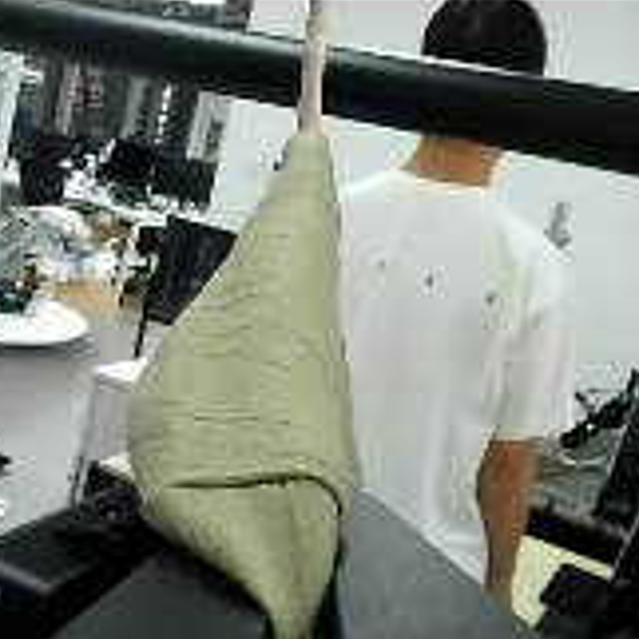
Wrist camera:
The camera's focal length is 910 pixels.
Query: Not the pixel distance, the real one: how far is point column 593, row 287 from point column 637, row 255, in metres?
Result: 0.20 metres
Query: Tell me the distance between point column 601, row 323 and point column 593, row 303. [metres]
Result: 0.09 metres
Query: Quick one: depth of point column 601, row 323, in metres?
Result: 3.67 metres
Query: i need the depth for point column 637, row 255
[metres]
Result: 3.64 metres
Query: Judging from the image, how far is point column 629, row 351 from point column 609, row 275, in metres?
Result: 0.31 metres
Query: Check: point column 593, row 355 nearer than 2.6 metres to camera? Yes or no?
Result: No
Query: So how far away from us is point column 609, row 275 in this picture, in metres?
Result: 3.66 metres
Query: What's the distance to point column 593, row 287 from the camera position, in metres?
Result: 3.67 metres
